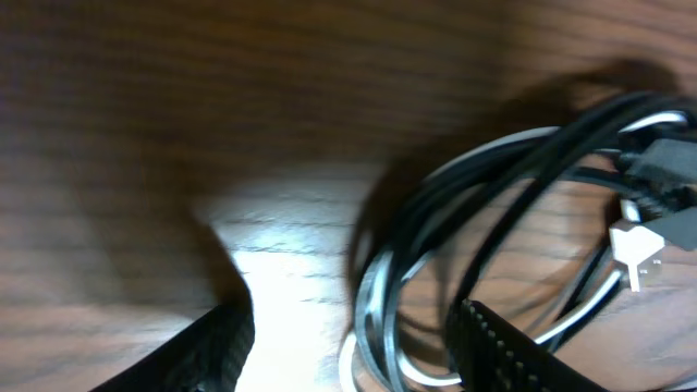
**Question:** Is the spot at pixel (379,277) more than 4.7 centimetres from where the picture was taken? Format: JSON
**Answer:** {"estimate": true}

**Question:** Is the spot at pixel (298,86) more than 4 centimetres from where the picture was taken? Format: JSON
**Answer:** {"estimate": true}

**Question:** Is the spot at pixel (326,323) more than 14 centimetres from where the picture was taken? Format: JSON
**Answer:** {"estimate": false}

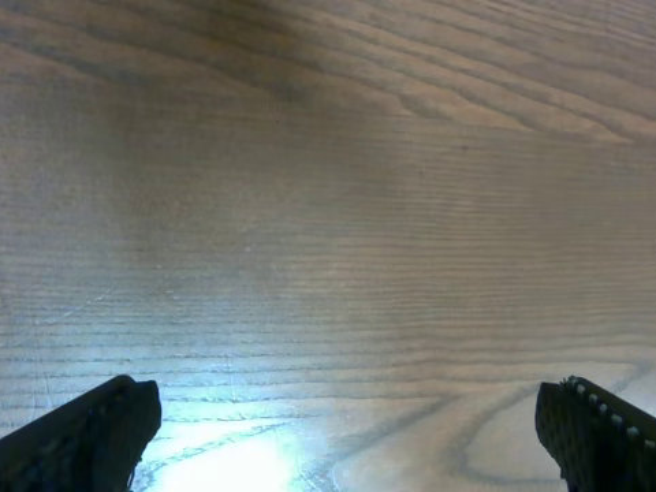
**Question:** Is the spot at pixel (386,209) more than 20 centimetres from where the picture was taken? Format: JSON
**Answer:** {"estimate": true}

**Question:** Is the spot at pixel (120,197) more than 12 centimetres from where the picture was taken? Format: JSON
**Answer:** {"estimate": true}

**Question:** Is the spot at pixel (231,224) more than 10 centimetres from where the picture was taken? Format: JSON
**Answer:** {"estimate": true}

